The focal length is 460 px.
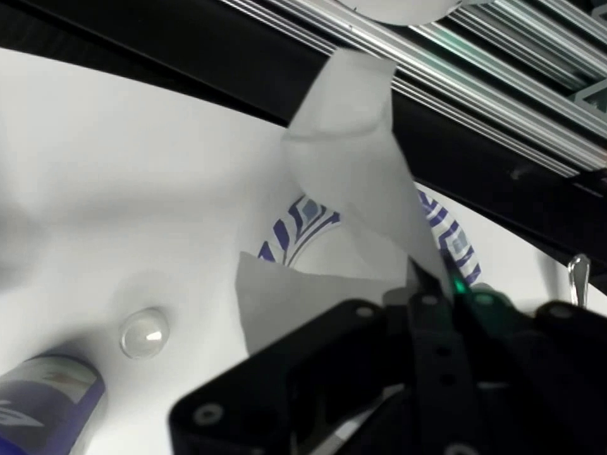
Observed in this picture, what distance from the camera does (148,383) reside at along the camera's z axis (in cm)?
26.6

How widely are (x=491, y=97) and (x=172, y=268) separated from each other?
0.763 ft

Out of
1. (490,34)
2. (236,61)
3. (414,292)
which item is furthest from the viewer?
(490,34)

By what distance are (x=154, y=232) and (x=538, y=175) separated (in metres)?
0.284

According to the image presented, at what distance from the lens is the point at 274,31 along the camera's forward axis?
311 mm

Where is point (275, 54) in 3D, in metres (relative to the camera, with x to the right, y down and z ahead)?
(-0.018, -0.115, 0.309)

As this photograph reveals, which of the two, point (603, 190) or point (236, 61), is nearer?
point (236, 61)

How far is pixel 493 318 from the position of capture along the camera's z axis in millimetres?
114

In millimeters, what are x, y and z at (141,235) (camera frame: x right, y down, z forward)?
(-92, 5, 274)

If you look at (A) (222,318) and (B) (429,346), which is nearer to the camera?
(B) (429,346)

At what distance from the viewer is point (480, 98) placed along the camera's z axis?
0.992ft

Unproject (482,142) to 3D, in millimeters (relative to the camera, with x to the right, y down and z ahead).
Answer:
(136, -65, 343)

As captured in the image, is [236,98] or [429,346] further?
[236,98]

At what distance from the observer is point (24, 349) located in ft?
0.829

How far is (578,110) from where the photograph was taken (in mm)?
324

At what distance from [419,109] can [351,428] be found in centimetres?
26.7

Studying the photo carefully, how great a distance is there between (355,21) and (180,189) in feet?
0.489

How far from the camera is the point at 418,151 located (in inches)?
12.93

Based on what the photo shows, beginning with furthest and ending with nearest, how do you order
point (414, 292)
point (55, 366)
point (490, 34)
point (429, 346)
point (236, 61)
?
point (490, 34) → point (236, 61) → point (55, 366) → point (414, 292) → point (429, 346)

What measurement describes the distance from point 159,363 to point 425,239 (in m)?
0.184

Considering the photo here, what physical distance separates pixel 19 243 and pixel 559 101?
0.352 metres

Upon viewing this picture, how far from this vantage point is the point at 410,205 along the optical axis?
152 mm

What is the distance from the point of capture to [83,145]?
272mm
